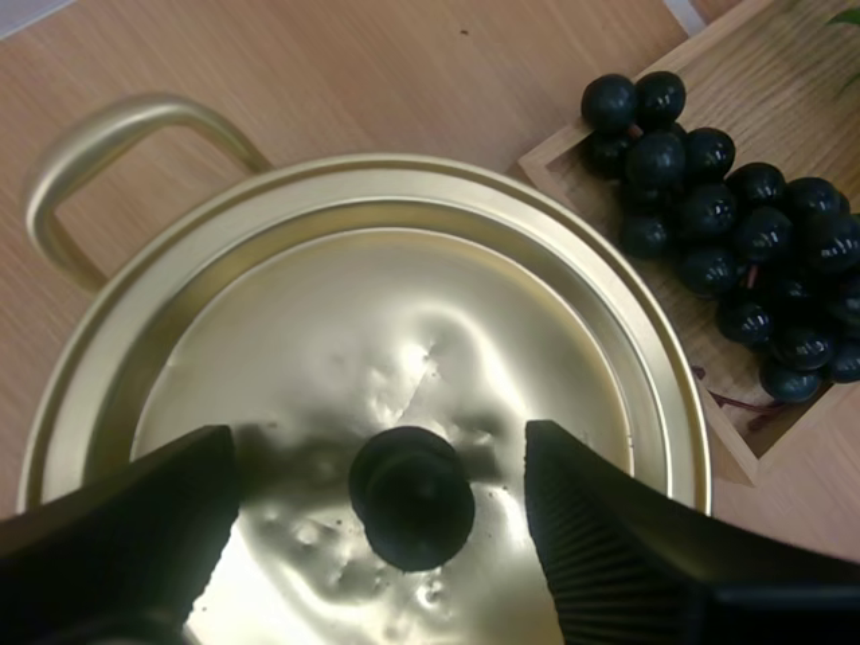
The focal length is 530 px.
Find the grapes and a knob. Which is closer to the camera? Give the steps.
Grapes: pixel (726, 215), depth ≈ 18.5 cm
Knob: pixel (410, 495), depth ≈ 10.5 cm
Depths: 10.5 < 18.5
Answer: knob
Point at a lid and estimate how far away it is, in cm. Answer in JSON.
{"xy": [402, 324], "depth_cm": 13.7}
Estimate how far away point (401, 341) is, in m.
0.136
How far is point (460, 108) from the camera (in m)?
0.222
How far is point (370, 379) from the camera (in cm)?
13.2
